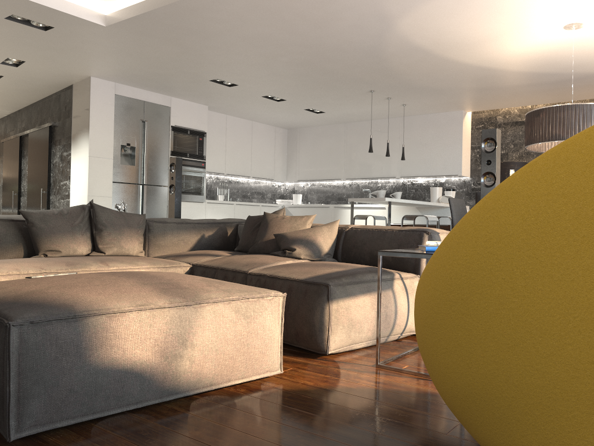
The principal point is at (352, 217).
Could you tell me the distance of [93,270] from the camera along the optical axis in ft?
9.98

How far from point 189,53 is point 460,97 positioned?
12.1 feet

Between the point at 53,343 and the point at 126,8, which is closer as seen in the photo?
the point at 53,343

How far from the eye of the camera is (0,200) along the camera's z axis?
9486 mm

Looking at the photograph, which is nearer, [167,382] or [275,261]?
[167,382]

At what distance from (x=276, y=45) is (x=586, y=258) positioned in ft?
16.1

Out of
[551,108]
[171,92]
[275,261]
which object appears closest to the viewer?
[275,261]

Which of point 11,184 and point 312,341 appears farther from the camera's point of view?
point 11,184

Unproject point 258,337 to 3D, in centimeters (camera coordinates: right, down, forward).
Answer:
(-39, 49, 212)

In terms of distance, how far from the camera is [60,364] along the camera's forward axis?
159 cm

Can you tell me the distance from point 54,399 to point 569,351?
1.51m

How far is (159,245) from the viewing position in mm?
4063

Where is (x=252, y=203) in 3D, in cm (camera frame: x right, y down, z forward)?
(-177, -25, 900)

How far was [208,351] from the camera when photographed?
194 centimetres

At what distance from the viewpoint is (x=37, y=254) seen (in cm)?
333

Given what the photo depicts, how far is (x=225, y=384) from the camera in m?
2.04

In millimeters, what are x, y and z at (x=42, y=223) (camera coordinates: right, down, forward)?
(-2030, 35, 3337)

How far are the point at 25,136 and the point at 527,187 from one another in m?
9.64

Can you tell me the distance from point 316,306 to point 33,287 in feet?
4.04

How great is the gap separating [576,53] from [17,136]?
8673mm

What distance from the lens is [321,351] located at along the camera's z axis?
2.59 m

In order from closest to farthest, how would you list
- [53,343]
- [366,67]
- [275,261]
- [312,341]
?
[53,343], [312,341], [275,261], [366,67]

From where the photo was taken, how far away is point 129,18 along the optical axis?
15.3ft
